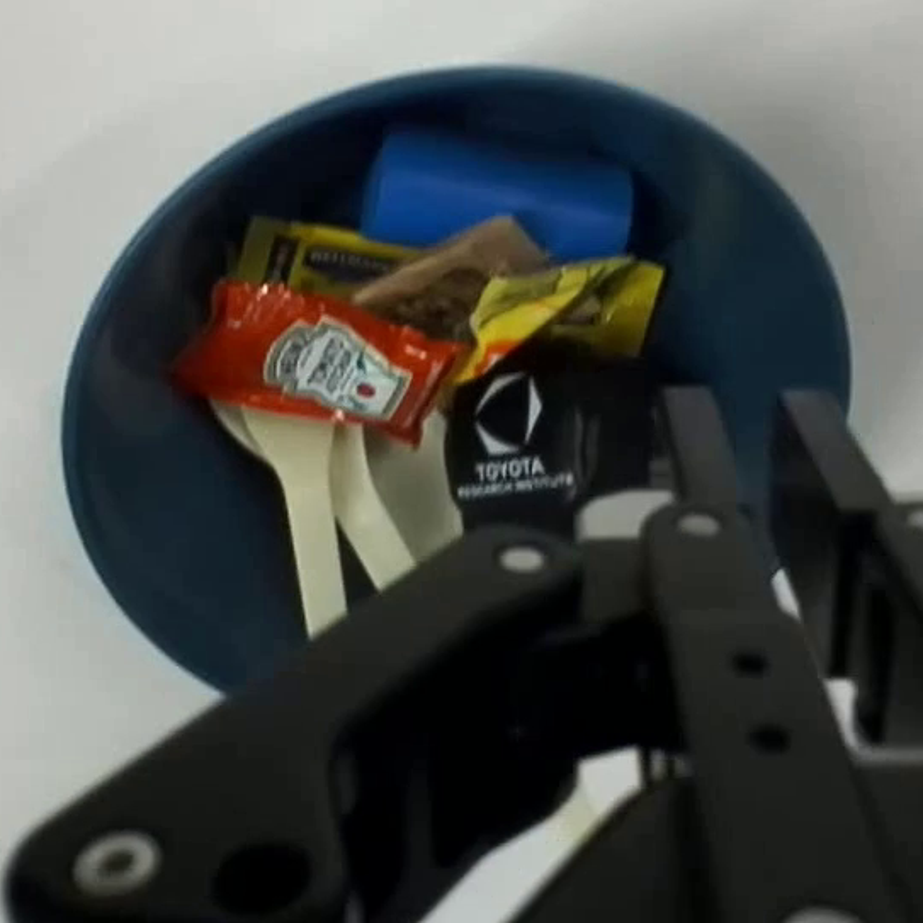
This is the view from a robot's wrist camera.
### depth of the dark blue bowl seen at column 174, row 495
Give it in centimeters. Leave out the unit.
29.4

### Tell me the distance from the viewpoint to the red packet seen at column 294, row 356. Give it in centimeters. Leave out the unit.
28.7

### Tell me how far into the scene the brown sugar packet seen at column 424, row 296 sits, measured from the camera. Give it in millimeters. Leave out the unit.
293

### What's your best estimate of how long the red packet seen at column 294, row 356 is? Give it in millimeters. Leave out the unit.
56

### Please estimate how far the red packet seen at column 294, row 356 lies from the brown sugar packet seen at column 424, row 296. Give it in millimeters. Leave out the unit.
33

